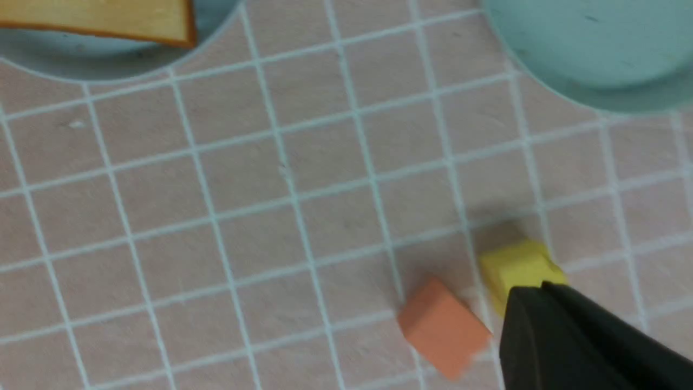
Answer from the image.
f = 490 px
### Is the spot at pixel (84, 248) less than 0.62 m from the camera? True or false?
true

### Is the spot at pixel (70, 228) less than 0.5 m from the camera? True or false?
true

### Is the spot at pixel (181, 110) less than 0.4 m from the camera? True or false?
true

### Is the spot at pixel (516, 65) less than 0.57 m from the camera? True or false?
true

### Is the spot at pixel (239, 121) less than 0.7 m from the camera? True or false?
true

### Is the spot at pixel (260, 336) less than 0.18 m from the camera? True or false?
false

